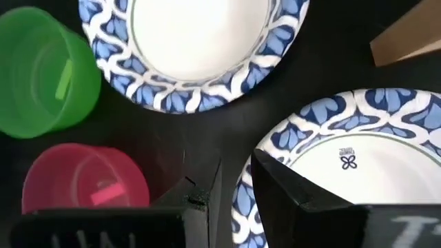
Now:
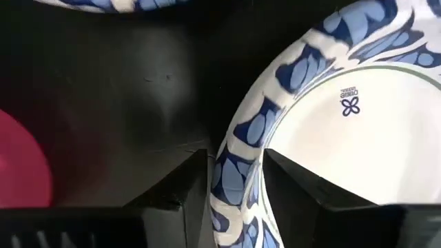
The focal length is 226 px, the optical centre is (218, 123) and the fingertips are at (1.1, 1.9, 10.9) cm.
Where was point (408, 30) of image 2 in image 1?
[363, 115]
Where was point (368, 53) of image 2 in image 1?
[346, 126]
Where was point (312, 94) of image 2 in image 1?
[312, 151]
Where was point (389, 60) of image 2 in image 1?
[372, 130]
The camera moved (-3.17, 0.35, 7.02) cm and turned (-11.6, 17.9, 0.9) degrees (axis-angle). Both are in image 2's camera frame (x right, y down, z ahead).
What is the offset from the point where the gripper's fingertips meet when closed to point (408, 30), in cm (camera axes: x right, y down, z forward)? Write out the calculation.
In image 1: (363, 115)
Lens distortion: small
Corrected for the turn = (363, 115) rotated by (11.6, -17.9, -0.9) degrees = (279, 71)
Disparity in x = 279 - 408 = -129 px
Pixels from centre = 279 - 218 = 61 px
Depth = (focal length * move right - pixels from centre * move ahead) / disparity = (226 * (-3.17) - 61 * 7.02) / (-129) = (-716.42 - 428.22) / (-129) = -1144.64 / (-129) = 8.9 cm
Right of the camera: about 7.7 cm
Down from the camera: about -3.7 cm
Offset = (right, down, depth) - fingertips = (7.7, -3.7, 8.9) - (1.1, 1.9, 10.9) = (6.6, -5.6, -2.0) cm
Would closing now pinch that exact spot? no
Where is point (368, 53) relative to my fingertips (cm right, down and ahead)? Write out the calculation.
In image 1: (346, 126)
Lens distortion: small
Corrected for the turn = (346, 126) rotated by (11.6, -17.9, -0.9) degrees = (265, 80)
Disparity in x = 265 - 368 = -103 px
Pixels from centre = 265 - 218 = 47 px
Depth = (focal length * move right - pixels from centre * move ahead) / disparity = (226 * (-3.17) - 47 * 7.02) / (-103) = (-716.42 - 329.94) / (-103) = -1046.36 / (-103) = 10.2 cm
Right of the camera = (x - centre x) * depth / focal length = (368 - 218) * 10.2 / 226 = 6.8 cm
Down from the camera = (y - centre y) * depth / focal length = (53 - 123) * 10.2 / 226 = -3.2 cm
Offset = (right, down, depth) - fingertips = (6.8, -3.2, 10.2) - (1.1, 1.9, 10.9) = (5.7, -5.1, -0.7) cm
Would closing now pinch that exact spot? no
